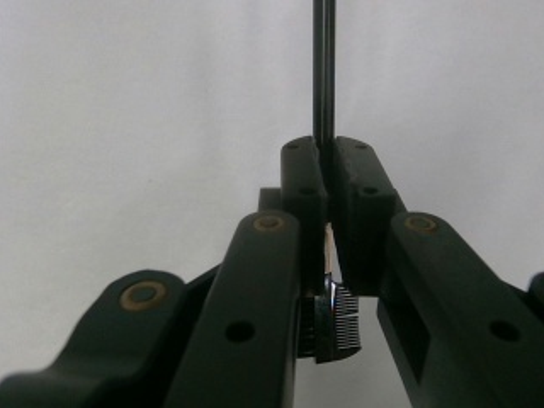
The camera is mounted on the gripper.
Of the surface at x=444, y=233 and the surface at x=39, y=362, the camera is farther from the surface at x=39, y=362.
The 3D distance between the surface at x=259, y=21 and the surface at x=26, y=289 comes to 14.5 cm.
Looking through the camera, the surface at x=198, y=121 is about 15.2 cm away.
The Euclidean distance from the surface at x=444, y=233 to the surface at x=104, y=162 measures 13.3 cm.
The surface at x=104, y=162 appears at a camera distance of 15.4 cm.
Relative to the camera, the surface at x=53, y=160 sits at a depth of 15.5 cm.
